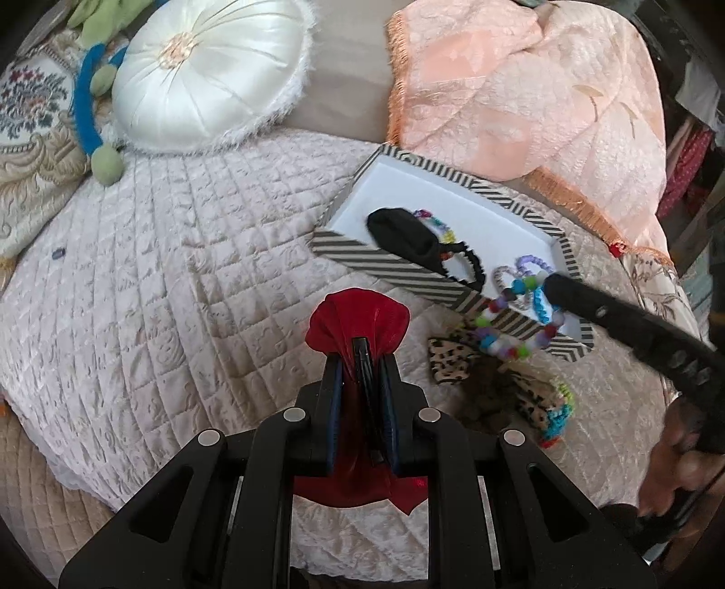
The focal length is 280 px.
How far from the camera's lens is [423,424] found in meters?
0.074

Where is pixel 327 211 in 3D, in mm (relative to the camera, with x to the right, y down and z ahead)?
(-30, -82, 258)

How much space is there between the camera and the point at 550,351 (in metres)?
0.254

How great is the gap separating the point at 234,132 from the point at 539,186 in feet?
1.851

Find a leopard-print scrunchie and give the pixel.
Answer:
[453, 358]

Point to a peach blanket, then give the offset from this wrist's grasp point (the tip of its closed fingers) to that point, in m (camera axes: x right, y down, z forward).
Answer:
(521, 90), offset (0.297, -0.411, 0.208)

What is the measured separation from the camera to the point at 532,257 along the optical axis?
1.102 feet

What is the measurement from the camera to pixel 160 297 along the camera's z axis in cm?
20.6

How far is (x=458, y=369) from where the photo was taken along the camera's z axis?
0.714 ft

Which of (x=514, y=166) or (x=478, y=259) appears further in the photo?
(x=514, y=166)

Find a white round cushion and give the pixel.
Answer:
(213, 69)

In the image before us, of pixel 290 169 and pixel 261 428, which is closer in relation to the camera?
pixel 261 428

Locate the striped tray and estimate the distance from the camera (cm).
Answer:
[394, 267], 24.7 cm

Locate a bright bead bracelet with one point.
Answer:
(557, 412)

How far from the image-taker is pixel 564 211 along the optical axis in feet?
1.574

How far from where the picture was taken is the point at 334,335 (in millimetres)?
120

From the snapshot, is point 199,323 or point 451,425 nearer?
point 451,425

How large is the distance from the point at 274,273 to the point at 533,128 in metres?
0.500

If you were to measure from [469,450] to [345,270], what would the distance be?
0.220 meters

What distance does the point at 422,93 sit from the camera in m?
0.364

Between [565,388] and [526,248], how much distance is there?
21.5 cm

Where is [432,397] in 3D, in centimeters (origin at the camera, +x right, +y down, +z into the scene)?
(5.8, 7.9, 20.5)

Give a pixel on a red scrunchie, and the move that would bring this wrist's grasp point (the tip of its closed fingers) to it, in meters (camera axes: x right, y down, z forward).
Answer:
(358, 320), offset (0.000, -0.024, -0.005)
